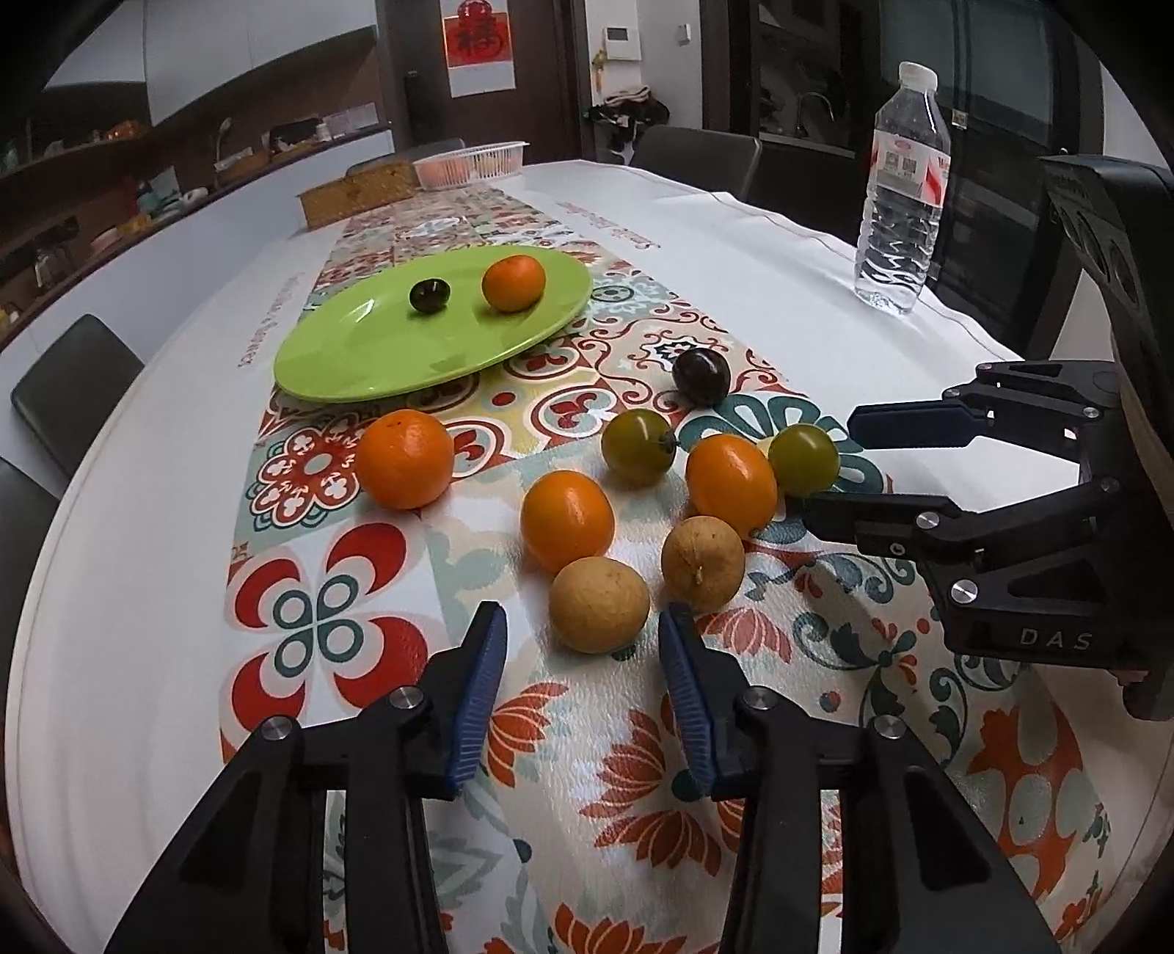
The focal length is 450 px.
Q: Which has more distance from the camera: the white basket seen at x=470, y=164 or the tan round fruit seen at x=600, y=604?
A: the white basket
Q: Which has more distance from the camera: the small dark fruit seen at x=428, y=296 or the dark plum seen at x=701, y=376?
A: the small dark fruit
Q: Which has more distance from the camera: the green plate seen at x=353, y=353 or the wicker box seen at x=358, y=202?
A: the wicker box
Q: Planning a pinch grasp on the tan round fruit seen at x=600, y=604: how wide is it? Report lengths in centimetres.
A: 2.8 centimetres
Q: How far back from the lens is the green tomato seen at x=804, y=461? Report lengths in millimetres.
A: 149 millimetres
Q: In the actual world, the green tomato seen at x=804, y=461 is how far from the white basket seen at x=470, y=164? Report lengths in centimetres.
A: 97.1 centimetres
